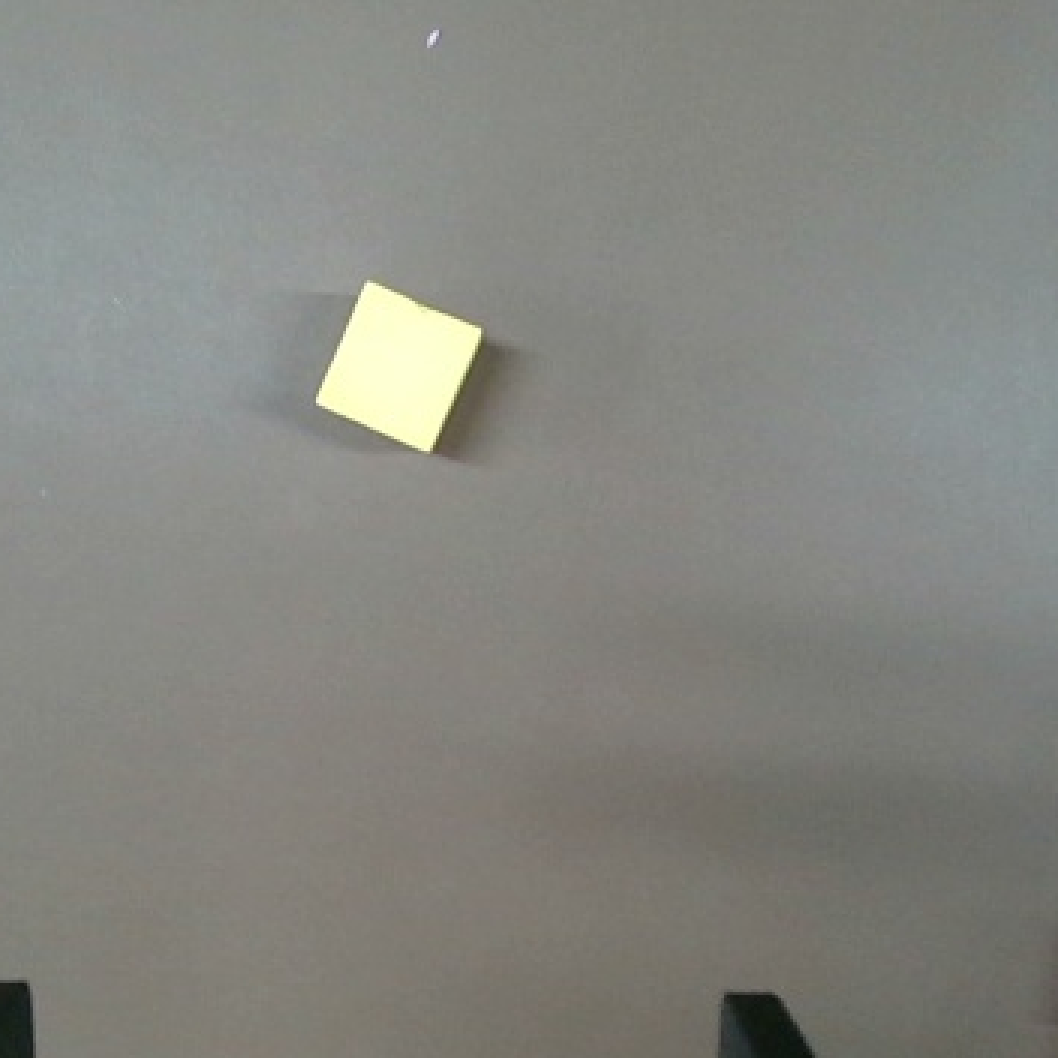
### Give me the width of the yellow block, please.
59 mm

### What distance is the yellow block from the camera at?
548 mm

